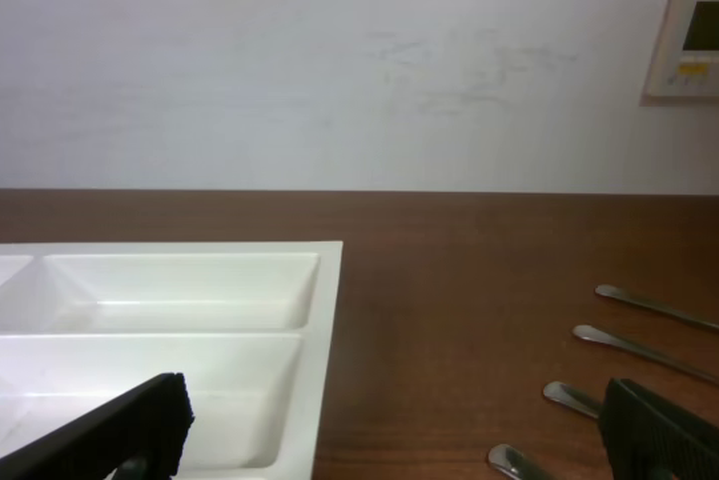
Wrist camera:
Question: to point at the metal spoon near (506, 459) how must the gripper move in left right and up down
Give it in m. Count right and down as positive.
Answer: (0.069, 0.159)

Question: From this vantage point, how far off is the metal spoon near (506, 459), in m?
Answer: 0.261

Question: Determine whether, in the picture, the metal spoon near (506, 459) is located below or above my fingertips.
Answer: below

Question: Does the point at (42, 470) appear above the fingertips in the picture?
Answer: no

